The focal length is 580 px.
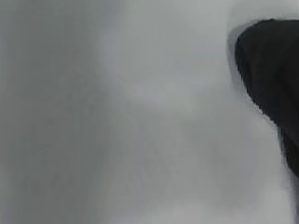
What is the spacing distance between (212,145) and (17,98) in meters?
0.11

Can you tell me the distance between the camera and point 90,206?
1.012ft

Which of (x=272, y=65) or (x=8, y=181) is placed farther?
(x=8, y=181)

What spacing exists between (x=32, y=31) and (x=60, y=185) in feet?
0.28

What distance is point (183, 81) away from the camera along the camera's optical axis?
11.70 inches

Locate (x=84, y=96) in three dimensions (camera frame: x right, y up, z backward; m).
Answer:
(-0.034, 0.009, -0.313)

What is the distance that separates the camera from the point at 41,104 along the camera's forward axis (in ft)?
1.05

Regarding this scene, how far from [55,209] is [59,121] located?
0.05 metres

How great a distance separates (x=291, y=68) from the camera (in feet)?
0.83

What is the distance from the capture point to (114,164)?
0.31m

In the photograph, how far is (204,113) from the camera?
0.29 meters

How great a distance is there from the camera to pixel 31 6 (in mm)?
325

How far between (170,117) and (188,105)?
11 mm

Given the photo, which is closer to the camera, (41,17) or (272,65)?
(272,65)

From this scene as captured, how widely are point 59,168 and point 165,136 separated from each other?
6.1 cm

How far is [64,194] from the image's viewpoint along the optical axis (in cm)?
31.3

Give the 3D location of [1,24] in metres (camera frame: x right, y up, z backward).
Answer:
(-0.081, 0.049, -0.330)

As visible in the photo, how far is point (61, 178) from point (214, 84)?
95mm

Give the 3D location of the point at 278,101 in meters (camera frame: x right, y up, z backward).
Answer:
(0.058, 0.005, -0.259)

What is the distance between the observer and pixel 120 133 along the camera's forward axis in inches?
12.04
